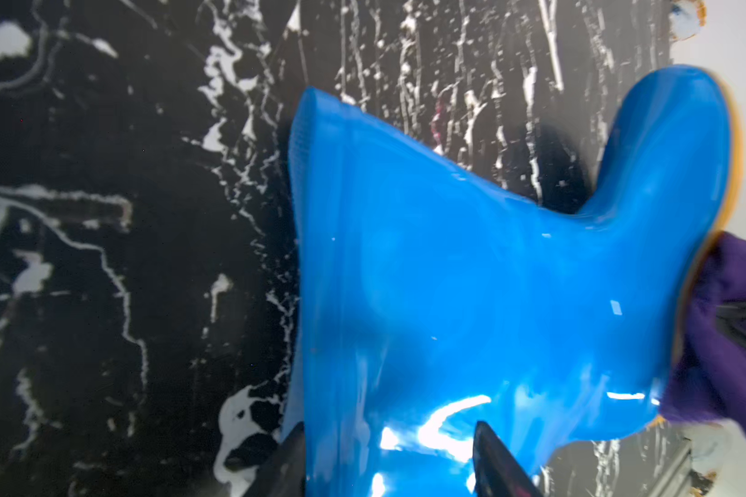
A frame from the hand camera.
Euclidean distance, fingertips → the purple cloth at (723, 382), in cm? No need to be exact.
18
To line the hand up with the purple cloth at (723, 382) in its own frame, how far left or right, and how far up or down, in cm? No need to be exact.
right 17, down 4
